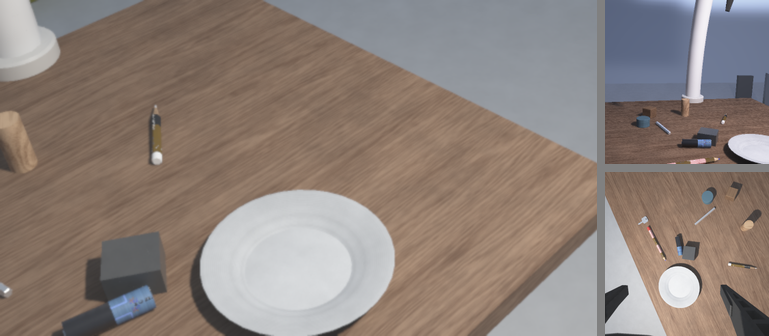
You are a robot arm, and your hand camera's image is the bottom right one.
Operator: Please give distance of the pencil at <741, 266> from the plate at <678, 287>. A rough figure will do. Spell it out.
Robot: Twenty-three centimetres.
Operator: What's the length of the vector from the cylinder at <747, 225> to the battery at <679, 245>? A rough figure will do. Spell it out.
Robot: Twenty-two centimetres.
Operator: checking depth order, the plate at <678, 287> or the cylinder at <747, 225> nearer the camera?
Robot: The cylinder.
